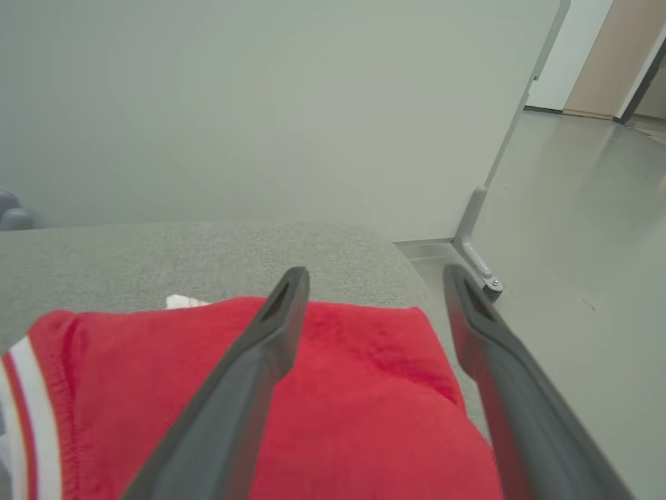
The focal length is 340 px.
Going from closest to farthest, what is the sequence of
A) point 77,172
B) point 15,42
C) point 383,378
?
1. point 383,378
2. point 15,42
3. point 77,172

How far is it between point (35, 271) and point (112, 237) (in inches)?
2.42

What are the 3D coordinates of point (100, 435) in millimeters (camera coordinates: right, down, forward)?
(-90, 72, 138)

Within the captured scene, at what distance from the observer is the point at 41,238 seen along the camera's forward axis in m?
0.31

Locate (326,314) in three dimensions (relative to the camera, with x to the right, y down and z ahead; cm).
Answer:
(-0.3, 3.9, 20.5)

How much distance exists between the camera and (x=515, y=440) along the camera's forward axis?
2.29 inches

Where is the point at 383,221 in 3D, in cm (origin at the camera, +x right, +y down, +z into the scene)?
(12.8, -7.0, 84.9)

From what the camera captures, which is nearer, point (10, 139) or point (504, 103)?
point (10, 139)

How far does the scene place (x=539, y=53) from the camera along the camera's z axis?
2.241 feet

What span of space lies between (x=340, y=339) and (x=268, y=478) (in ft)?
0.25

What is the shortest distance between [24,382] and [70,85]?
53.2cm

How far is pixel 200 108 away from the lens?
57.5 centimetres

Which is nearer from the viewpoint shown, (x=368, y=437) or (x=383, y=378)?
(x=368, y=437)

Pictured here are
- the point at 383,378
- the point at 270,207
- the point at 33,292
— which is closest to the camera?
the point at 383,378

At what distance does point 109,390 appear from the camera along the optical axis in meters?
0.14

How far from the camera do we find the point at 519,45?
66.5 cm

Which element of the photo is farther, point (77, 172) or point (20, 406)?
point (77, 172)

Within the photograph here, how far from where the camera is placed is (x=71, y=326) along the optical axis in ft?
0.52

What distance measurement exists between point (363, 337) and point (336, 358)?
0.79 inches

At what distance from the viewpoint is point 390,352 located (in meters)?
0.19

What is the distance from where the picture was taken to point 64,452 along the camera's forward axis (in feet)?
0.44

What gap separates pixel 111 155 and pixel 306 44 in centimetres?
36.8

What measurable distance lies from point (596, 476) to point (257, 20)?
62.6cm
